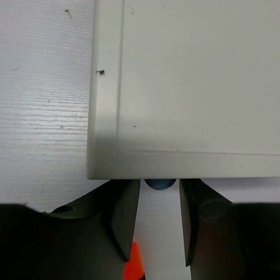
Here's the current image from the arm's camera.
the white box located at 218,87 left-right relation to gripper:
Right
